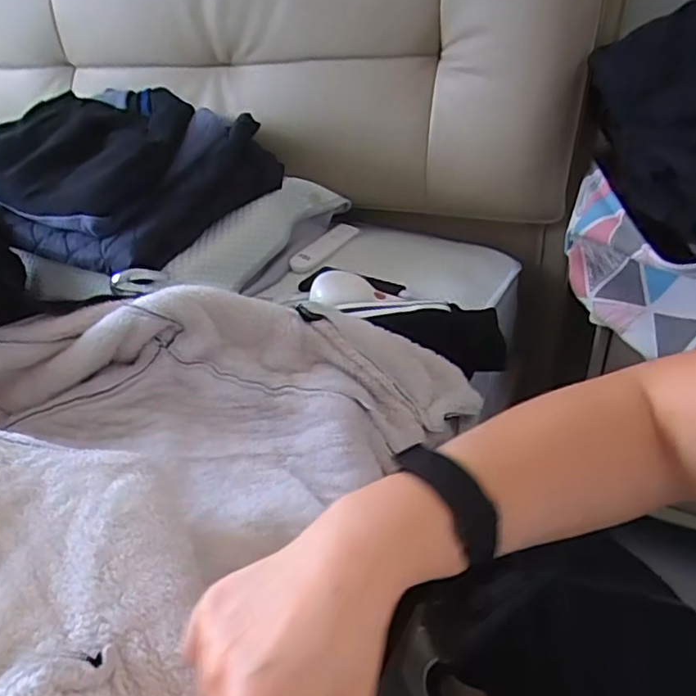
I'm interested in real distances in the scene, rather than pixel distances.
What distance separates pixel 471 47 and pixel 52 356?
63.4 cm

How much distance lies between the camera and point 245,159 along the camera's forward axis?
2.825ft

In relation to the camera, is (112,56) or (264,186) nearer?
(264,186)

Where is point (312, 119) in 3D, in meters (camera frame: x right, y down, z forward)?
(-0.070, -0.439, 1.133)

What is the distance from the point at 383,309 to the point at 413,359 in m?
0.108

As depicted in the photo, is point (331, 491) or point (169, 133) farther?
point (169, 133)

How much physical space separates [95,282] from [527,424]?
68.1 centimetres

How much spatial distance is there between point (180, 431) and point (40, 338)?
0.588ft

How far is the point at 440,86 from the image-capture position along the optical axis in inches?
33.11

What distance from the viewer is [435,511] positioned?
0.951 feet

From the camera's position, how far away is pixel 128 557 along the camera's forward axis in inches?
14.45

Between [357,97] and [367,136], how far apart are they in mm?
159

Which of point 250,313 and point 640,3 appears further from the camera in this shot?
point 640,3

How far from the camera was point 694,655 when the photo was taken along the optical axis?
0.432 meters

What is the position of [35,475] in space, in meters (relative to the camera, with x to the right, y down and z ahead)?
(-0.238, 0.097, 0.427)

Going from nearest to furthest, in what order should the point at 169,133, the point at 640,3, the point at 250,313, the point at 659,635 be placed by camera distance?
the point at 659,635, the point at 250,313, the point at 640,3, the point at 169,133

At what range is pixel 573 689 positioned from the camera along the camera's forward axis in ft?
1.460

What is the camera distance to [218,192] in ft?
2.790

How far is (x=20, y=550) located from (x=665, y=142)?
678mm

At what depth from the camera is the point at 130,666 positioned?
0.319 metres

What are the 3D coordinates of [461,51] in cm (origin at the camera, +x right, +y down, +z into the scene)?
(14.5, -38.3, 77.7)

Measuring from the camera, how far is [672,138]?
1.976 ft

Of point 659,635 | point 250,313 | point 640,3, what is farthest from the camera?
point 640,3
